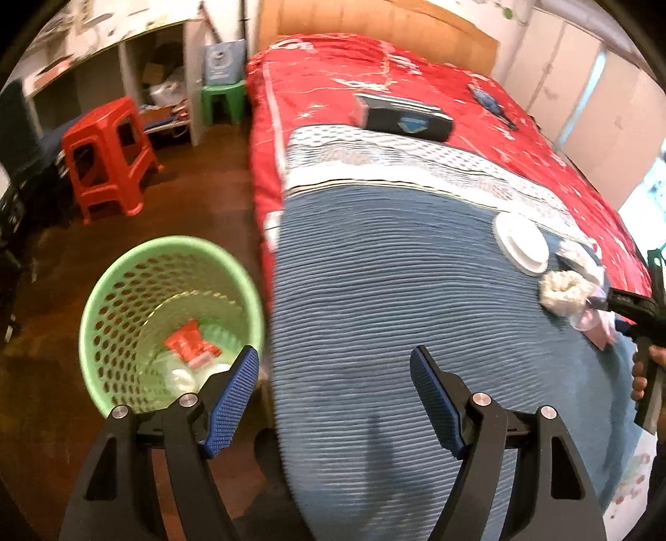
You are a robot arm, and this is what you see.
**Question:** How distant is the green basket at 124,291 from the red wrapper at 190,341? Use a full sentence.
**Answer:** A straight line from the red wrapper at 190,341 to the green basket at 124,291 would be 17.7 centimetres long.

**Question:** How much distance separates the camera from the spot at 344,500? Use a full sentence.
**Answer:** As far as I can tell, the spot at 344,500 is 12.4 centimetres from the camera.

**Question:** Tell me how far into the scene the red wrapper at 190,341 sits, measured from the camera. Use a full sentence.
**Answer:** The distance between the lens and the red wrapper at 190,341 is 43.9 centimetres.

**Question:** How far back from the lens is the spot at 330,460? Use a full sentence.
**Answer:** From where the picture was taken, the spot at 330,460 is about 14.5 centimetres away.

